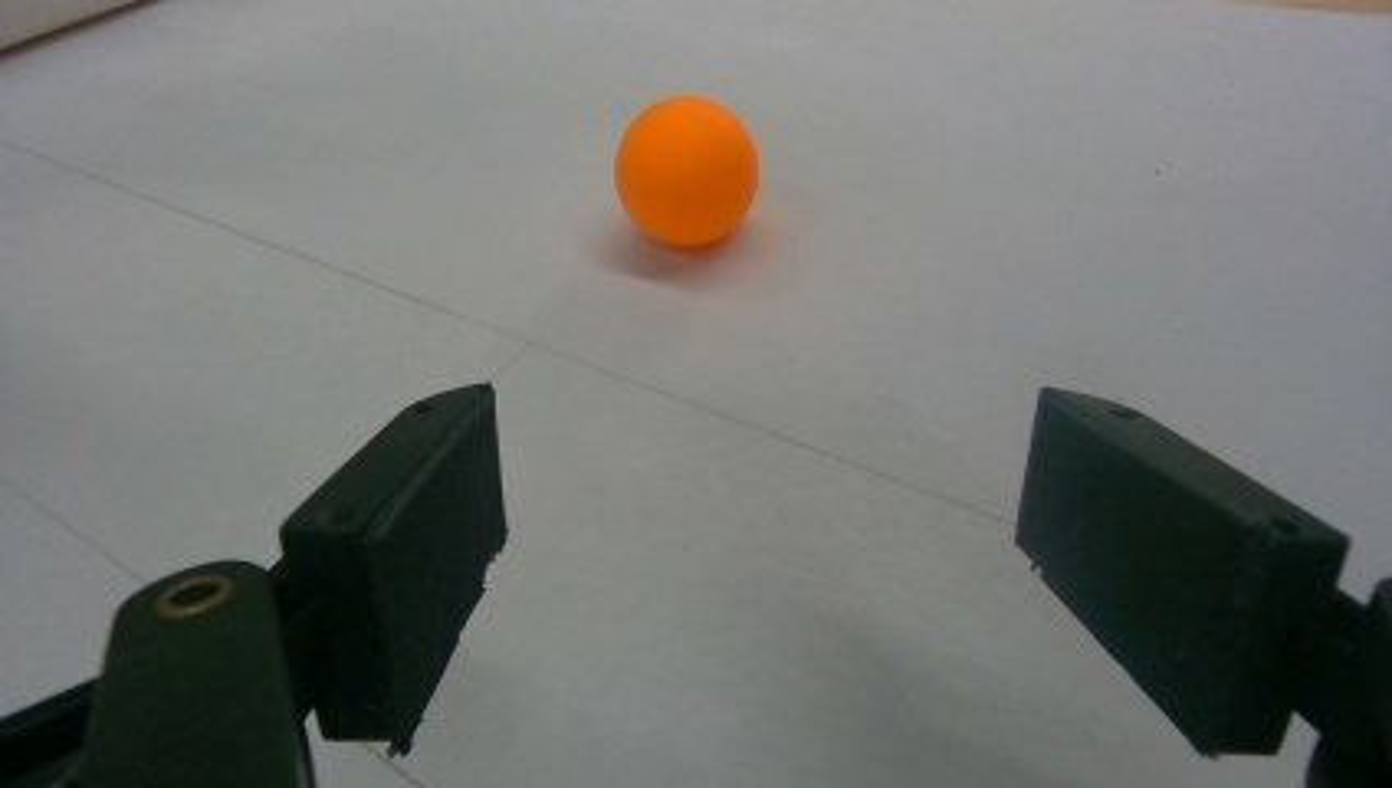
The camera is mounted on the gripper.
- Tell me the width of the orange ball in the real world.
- 1.5 in
